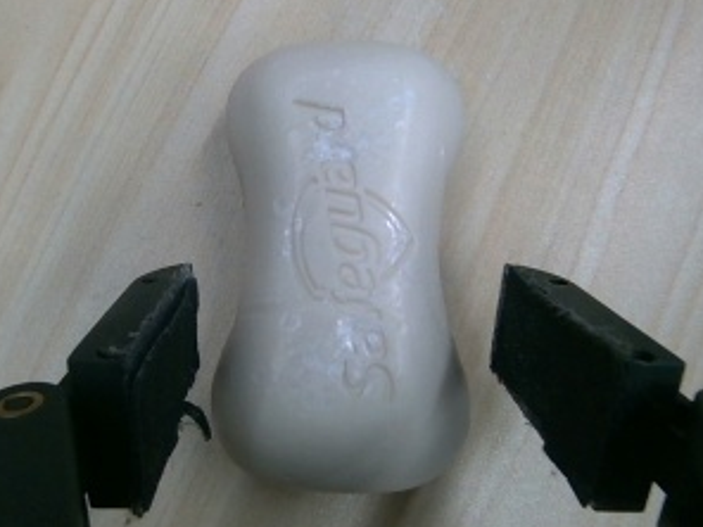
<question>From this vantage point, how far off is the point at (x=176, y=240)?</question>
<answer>roughly 4.9 inches</answer>
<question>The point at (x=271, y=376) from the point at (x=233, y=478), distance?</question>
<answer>roughly 1.6 inches</answer>
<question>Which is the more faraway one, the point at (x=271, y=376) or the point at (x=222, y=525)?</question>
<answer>the point at (x=222, y=525)</answer>
